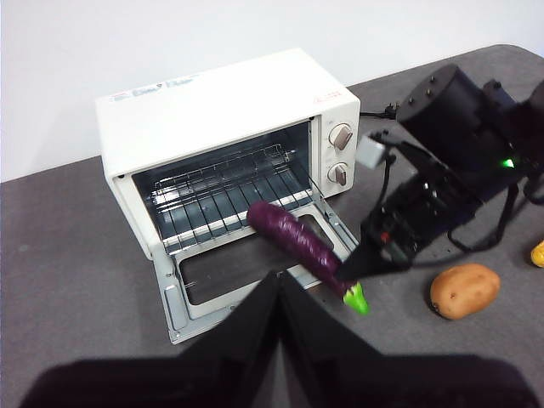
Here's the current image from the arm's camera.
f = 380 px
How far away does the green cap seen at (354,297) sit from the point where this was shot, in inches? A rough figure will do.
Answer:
19 in.
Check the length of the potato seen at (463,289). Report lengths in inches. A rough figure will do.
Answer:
4 in.
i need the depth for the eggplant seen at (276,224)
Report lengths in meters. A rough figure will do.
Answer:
0.51 m.
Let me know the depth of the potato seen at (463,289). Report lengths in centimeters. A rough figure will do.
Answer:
49 cm.
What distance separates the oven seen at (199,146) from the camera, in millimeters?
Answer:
498 mm.
